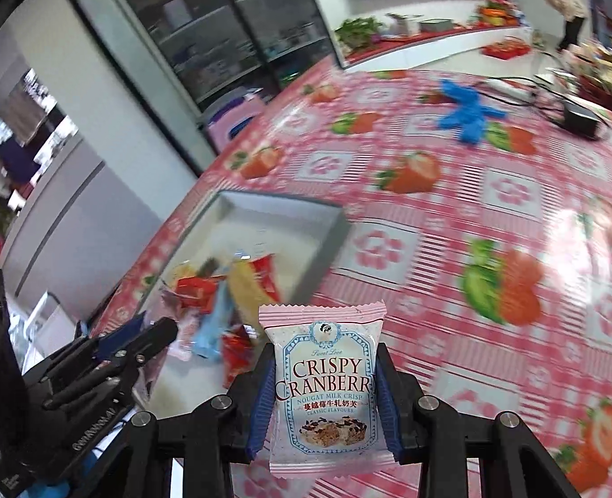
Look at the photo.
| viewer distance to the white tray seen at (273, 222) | 0.333 m. |
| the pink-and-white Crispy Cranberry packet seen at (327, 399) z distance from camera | 0.093 m. |
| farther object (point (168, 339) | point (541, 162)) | Point (541, 162). |
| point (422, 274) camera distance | 0.225 m. |
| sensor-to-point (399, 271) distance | 0.236 m. |
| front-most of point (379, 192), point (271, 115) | Point (379, 192). |
